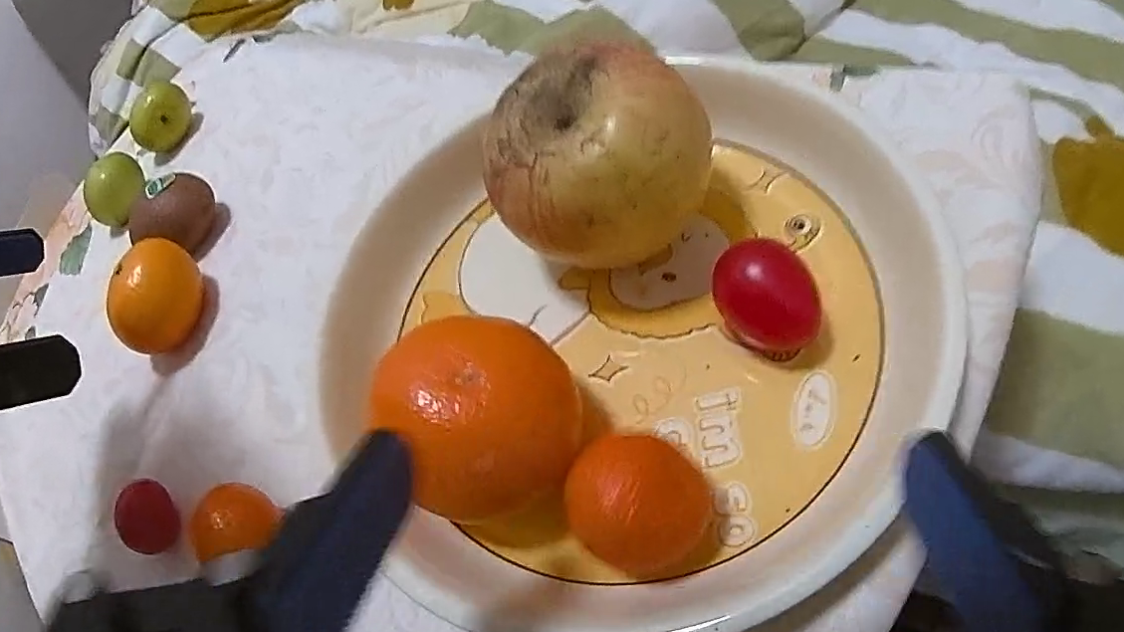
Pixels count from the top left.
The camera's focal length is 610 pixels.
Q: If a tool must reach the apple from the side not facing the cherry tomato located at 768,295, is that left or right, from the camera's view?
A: Left.
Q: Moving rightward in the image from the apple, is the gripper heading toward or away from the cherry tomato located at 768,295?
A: Toward.
